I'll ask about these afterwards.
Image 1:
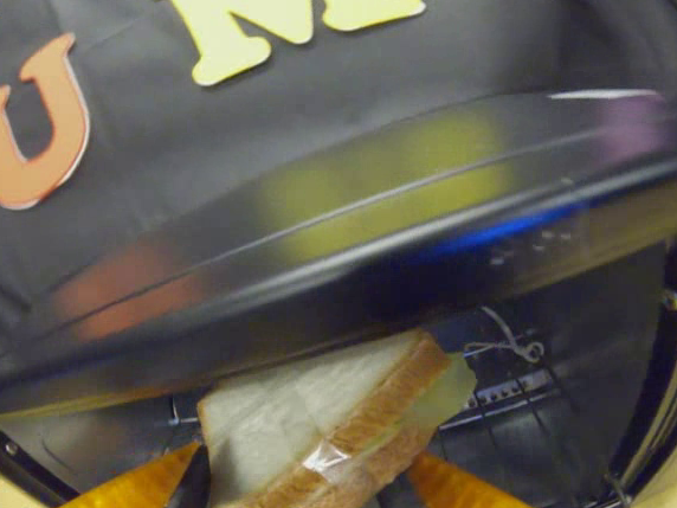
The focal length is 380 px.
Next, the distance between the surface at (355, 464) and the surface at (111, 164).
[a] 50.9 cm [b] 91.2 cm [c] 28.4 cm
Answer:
a
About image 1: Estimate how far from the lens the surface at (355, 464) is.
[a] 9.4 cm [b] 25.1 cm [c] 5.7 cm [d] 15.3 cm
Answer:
a
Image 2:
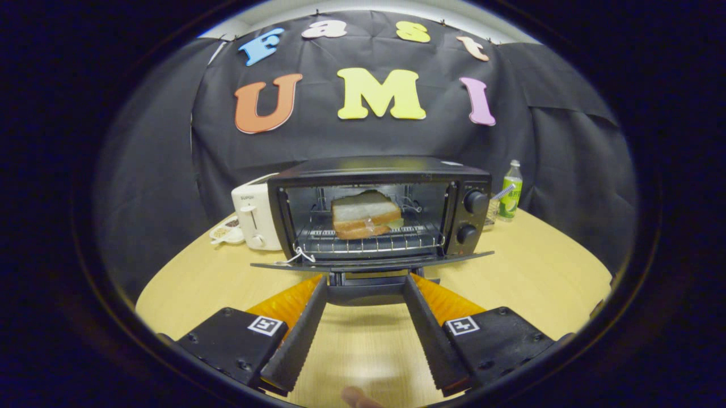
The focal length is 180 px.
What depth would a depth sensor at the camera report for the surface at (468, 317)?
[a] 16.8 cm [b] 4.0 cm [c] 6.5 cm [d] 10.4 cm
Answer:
c
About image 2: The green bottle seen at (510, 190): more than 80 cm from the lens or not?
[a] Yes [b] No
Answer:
b
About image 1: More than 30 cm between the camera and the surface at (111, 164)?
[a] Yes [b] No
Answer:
a
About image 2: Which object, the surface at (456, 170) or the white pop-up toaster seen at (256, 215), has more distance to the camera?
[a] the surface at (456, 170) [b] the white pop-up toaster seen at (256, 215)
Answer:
b
